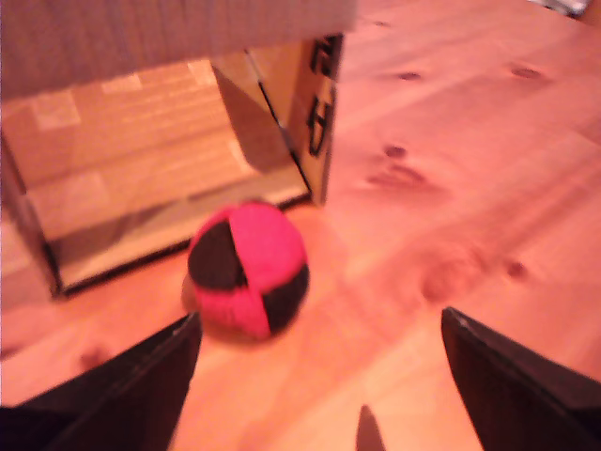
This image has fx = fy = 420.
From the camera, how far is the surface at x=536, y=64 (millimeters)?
380 millimeters.
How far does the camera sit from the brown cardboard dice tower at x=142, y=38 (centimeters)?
It's about 13.6 centimeters away.
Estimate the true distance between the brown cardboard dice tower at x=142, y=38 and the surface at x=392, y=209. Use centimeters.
The distance is about 16.2 centimeters.
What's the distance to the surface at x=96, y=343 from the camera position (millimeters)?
I'd say 187 millimeters.
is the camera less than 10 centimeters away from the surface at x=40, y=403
yes
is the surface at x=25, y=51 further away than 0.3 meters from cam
no
